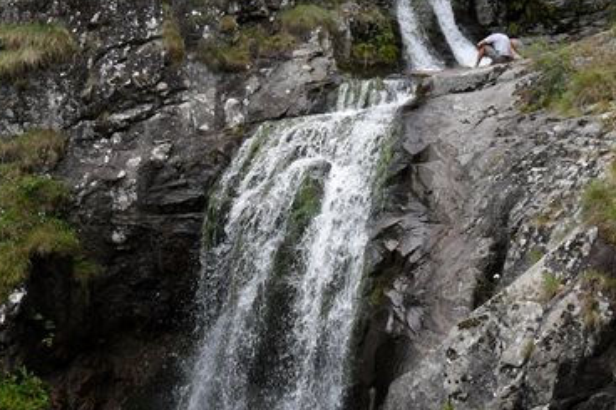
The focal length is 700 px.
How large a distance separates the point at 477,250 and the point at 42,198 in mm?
8515

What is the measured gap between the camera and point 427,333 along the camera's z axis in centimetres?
975

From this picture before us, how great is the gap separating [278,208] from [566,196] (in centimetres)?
526

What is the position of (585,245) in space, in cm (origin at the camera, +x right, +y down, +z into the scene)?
(308, 45, 769)

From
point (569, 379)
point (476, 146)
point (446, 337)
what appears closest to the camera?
point (569, 379)

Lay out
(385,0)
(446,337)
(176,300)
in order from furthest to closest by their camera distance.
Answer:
(385,0), (176,300), (446,337)

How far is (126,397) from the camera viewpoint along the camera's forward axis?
1325 cm

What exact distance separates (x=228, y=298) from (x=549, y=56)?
714cm

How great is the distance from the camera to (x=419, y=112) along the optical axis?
12.8 metres

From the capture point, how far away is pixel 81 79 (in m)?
15.7

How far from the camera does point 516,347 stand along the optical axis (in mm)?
7635

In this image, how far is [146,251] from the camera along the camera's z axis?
13.9 meters

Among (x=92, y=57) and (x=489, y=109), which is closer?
(x=489, y=109)

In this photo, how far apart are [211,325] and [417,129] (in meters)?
5.20

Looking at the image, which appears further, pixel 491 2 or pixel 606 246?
pixel 491 2

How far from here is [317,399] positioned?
34.7 ft

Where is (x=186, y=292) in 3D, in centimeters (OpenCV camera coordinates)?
(-239, 172, 1371)

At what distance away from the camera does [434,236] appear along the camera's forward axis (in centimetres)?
1063

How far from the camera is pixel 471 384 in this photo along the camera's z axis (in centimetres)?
789

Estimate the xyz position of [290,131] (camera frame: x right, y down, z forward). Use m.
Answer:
(-0.35, -1.46, 13.84)

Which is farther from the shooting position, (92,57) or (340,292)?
(92,57)

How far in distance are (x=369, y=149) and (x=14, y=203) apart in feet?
22.5

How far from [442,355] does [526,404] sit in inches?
63.9
